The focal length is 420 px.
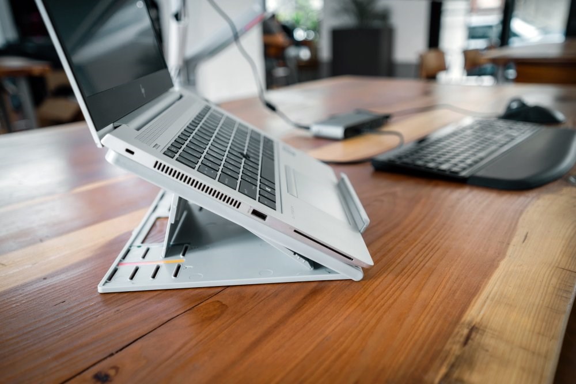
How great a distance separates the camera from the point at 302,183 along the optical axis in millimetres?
487

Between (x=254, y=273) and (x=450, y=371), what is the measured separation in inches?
7.1

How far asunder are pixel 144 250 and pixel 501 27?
20.6ft

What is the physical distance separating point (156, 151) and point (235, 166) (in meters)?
0.09

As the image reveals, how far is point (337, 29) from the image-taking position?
20.2 ft

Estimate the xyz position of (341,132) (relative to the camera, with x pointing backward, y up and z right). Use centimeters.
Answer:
(-90, 13, 12)

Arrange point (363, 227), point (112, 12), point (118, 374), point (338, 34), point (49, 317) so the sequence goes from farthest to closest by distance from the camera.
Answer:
point (338, 34)
point (112, 12)
point (363, 227)
point (49, 317)
point (118, 374)

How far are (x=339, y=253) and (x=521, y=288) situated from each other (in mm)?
155

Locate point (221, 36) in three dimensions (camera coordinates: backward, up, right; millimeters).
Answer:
(-1220, 455, -194)

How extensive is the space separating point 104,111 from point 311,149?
0.52 m

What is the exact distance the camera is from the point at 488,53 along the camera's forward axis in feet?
10.9

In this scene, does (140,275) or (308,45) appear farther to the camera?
(308,45)

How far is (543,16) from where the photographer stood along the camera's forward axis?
17.3ft

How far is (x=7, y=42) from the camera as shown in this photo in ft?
15.7

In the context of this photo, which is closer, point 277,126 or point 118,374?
point 118,374

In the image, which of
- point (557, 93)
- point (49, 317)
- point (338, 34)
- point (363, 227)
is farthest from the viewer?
point (338, 34)

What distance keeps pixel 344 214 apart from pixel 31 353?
1.00 ft

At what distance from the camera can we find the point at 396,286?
363 mm

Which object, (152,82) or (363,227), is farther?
(152,82)

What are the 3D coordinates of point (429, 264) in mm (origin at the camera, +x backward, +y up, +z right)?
(-398, -69, 135)

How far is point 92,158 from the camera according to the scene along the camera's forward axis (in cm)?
82

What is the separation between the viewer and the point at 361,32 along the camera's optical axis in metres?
5.93

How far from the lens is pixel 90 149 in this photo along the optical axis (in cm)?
90
